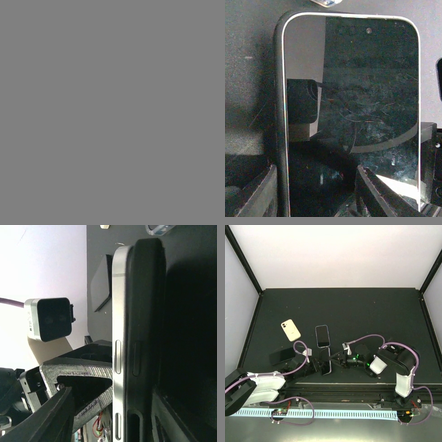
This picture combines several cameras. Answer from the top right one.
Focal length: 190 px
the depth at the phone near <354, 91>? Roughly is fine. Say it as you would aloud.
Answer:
Four inches.
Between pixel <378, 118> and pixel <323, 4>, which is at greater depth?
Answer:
Pixel <323, 4>.
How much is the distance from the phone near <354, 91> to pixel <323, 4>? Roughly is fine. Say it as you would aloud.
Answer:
Three inches.
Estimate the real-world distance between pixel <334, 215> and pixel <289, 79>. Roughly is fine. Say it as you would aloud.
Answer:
Three inches.
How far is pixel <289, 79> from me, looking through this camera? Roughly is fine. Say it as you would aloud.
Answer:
Three inches.
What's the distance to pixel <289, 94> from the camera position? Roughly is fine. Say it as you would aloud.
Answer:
Three inches.
